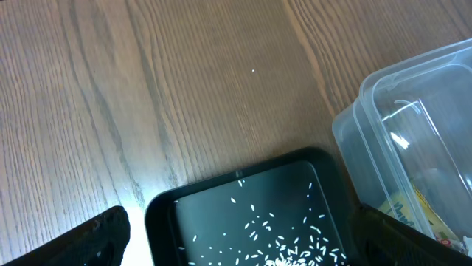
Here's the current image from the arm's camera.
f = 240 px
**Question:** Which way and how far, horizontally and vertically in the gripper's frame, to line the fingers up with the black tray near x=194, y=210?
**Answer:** 46 mm left / 115 mm down

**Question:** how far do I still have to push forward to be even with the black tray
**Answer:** 124 mm

